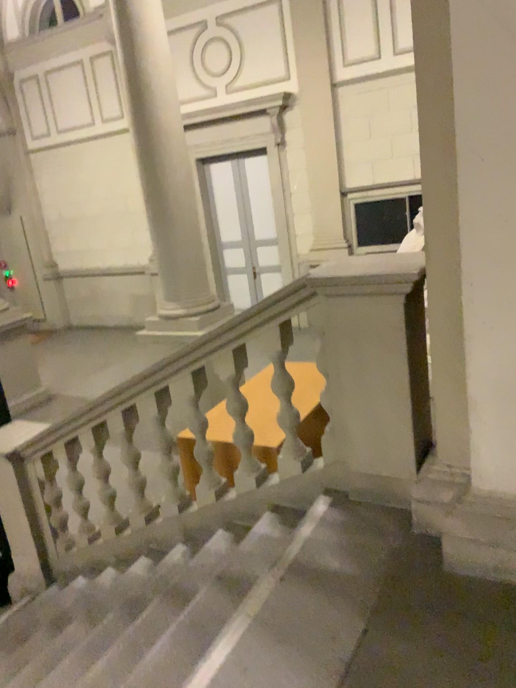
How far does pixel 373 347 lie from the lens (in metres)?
2.28

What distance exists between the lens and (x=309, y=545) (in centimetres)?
229

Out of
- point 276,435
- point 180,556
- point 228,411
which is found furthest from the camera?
point 276,435

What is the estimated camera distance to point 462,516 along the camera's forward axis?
2.01 m

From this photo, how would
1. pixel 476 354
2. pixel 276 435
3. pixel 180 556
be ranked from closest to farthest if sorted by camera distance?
pixel 476 354 < pixel 180 556 < pixel 276 435

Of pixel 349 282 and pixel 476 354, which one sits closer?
pixel 476 354

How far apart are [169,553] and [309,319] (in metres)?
1.65

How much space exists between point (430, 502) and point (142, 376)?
5.16 feet

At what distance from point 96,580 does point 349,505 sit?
172cm

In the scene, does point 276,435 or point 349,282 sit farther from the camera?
point 276,435

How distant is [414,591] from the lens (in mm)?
1969

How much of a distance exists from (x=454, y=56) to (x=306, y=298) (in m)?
1.06

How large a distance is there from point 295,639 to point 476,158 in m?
1.58

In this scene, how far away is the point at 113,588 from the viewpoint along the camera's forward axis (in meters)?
3.12

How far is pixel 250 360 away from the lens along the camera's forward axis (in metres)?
2.70

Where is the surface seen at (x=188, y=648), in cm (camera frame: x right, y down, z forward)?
(-25, 112, 206)

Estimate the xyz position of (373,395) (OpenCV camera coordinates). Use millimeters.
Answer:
(477, 239, 2342)

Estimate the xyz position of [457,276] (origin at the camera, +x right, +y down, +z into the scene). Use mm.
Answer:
(648, -193, 1858)

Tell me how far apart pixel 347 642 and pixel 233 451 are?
78.8 inches

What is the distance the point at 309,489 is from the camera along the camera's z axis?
2717mm

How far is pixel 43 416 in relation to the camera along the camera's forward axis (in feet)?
14.1

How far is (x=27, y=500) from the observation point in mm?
3873

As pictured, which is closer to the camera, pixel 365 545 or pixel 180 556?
pixel 365 545
